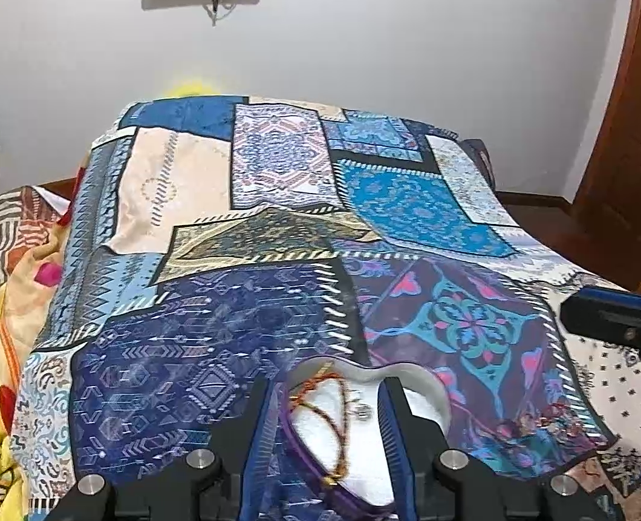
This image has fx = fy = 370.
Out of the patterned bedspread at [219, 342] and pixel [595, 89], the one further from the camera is pixel [595, 89].
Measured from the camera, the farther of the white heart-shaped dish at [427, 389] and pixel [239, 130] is pixel [239, 130].
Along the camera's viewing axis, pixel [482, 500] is 6 centimetres out.
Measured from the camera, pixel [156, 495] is 6 centimetres away.
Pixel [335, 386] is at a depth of 22 centimetres.
